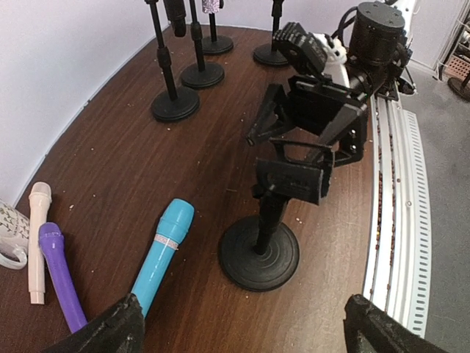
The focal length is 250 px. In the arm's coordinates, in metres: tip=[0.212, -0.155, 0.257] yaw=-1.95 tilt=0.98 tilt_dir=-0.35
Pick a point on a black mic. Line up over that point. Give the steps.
Black mic: pixel (175, 9)
Where the gripper would land: (250, 318)
Error right in the picture ~ -0.109 m
Error up in the picture ~ 0.396 m
Picture right, in the arm's axes = (cos(yaw), sin(yaw)) = (cos(-1.95), sin(-1.95)) = (-0.370, -0.929)
Picture up, in the arm's axes = (-sin(yaw), cos(yaw)) = (0.929, -0.370)
Move = error right * picture right + error up * picture up = -0.109 * (-0.370, -0.929) + 0.396 * (0.929, -0.370) = (0.408, -0.045) m
New position = tip + move = (0.212, -0.155) + (0.408, -0.045) = (0.620, -0.200) m
Length of the move = sqrt(0.408**2 + (-0.045)**2) = 0.410 m
Lined up already (within 0.02 m)? 0.410 >= 0.02, so no
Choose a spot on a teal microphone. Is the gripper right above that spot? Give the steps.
Teal microphone: pixel (177, 218)
Where the gripper would land: (250, 318)
Error right in the picture ~ -0.102 m
Error up in the picture ~ 0.133 m
Picture right, in the arm's axes = (cos(yaw), sin(yaw)) = (cos(-1.95), sin(-1.95)) = (-0.370, -0.929)
Picture up, in the arm's axes = (-sin(yaw), cos(yaw)) = (0.929, -0.370)
Move = error right * picture right + error up * picture up = -0.102 * (-0.370, -0.929) + 0.133 * (0.929, -0.370) = (0.161, 0.046) m
New position = tip + move = (0.212, -0.155) + (0.161, 0.046) = (0.373, -0.109) m
Length of the move = sqrt(0.161**2 + 0.046**2) = 0.167 m
Lined up (within 0.02 m)? 0.167 >= 0.02, so no
